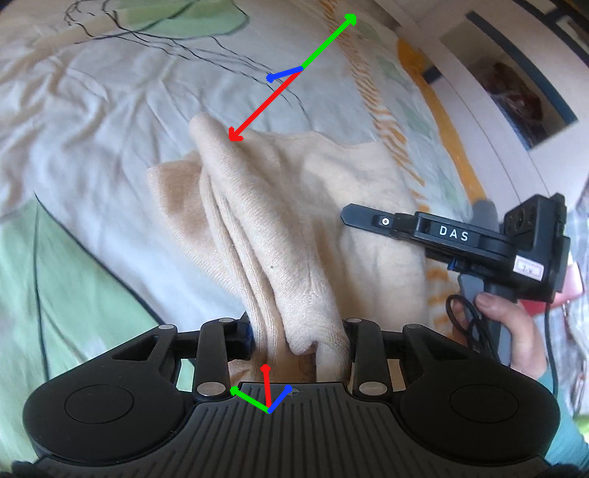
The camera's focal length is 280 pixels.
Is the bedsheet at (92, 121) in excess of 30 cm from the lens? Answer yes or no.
no
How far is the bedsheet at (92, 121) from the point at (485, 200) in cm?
78.5 cm
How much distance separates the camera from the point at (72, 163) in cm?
12.8 cm
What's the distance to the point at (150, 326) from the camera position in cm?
12.3 cm
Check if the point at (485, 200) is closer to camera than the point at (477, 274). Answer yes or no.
no
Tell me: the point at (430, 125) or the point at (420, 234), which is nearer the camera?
the point at (420, 234)
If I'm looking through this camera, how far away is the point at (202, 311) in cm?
13.8 cm
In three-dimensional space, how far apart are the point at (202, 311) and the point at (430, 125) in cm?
83.9 cm
